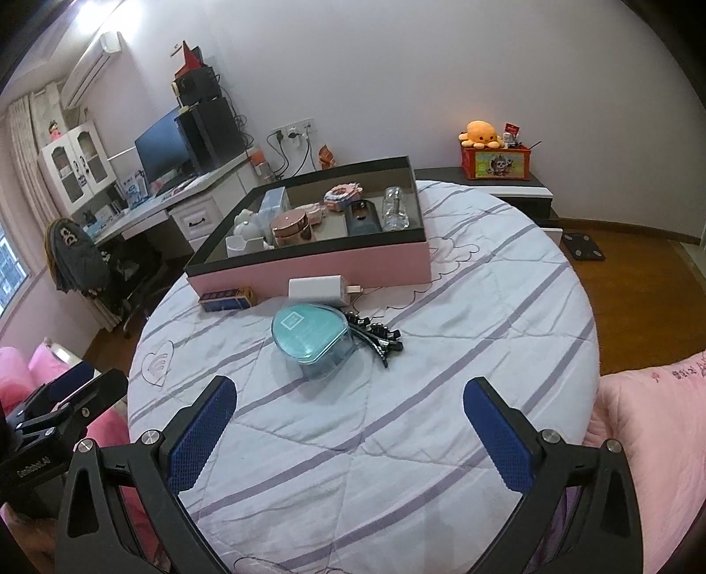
What's the depth of the teal heart-shaped case at (311, 338) in this frame? [cm] Roughly is fine.

20

In terms of distance to the camera, which is greater: the white charger at (318, 289) or the point at (304, 438)?

white charger at (318, 289)

60 centimeters: is the dark blue rectangular box at (226, 300) farther than that from the camera? Write 1 for yes and 0 for no.

0

Check if the point at (209, 334) is closer to camera than the point at (154, 421). Write 1 for yes and 0 for no.

0

How far does the camera sit from the pink box at (309, 265)? [cm] Roughly is fine.

26

